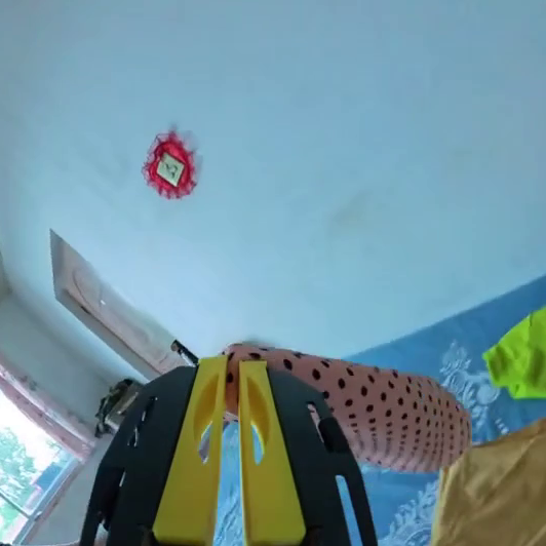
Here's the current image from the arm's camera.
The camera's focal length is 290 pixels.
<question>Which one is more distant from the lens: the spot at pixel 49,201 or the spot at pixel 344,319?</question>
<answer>spot at pixel 49,201</answer>
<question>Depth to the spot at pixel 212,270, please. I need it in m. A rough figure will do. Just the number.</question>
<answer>1.2</answer>
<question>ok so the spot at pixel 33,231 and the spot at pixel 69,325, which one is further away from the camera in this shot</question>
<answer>spot at pixel 69,325</answer>
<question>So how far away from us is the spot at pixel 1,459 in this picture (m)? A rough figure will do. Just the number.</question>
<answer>1.8</answer>
